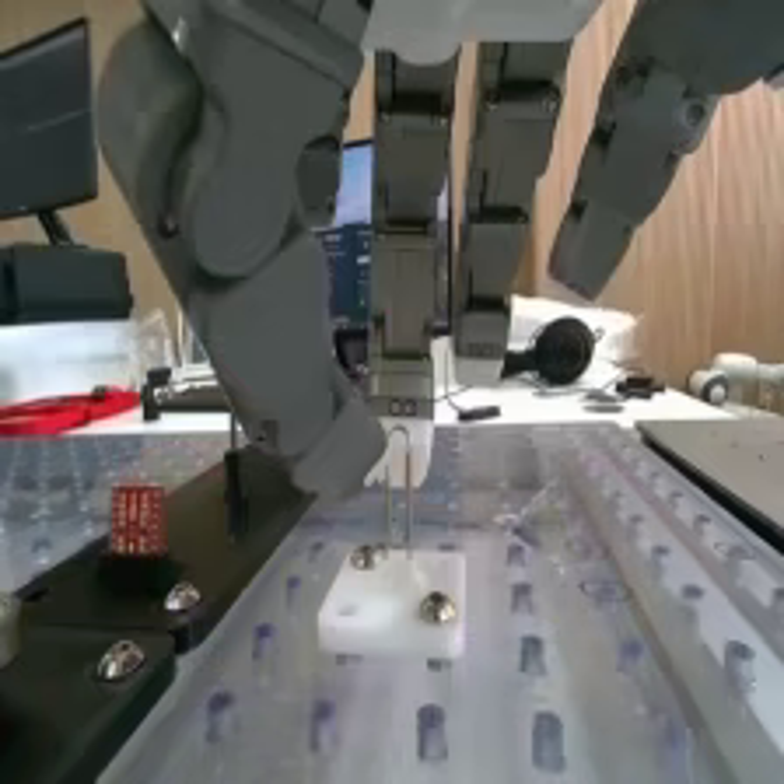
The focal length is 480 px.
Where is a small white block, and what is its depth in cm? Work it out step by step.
Position in the image: (372, 610)
Opposite edges: (324, 599), (464, 606)
Apparent size = √((464 − 324)² + (606 − 599)²) = 140 px
True size ≈ 3.9 cm
Depth = focal length × true size / apparent size = 480 × 3.9 / 140 = 13.4 cm
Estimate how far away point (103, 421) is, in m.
0.849
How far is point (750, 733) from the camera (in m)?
0.097
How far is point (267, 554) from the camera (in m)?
0.177
